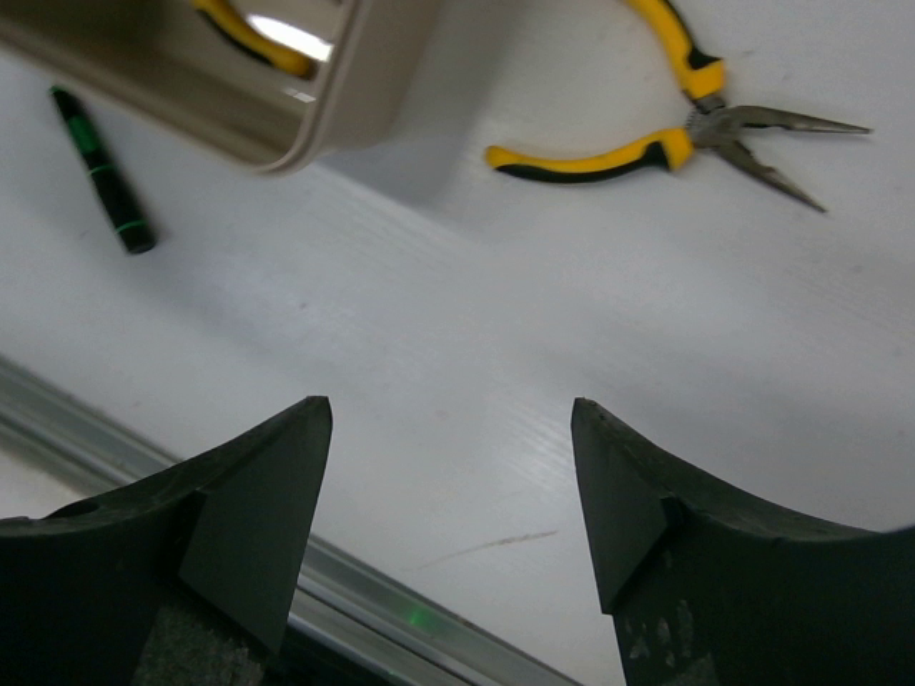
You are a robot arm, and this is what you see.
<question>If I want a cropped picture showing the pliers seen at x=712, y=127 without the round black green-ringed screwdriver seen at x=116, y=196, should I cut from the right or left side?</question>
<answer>Left</answer>
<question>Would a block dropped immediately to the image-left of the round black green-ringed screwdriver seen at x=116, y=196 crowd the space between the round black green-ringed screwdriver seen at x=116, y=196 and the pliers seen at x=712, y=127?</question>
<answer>No</answer>
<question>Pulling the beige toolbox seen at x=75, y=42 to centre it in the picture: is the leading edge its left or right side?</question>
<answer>Right</answer>
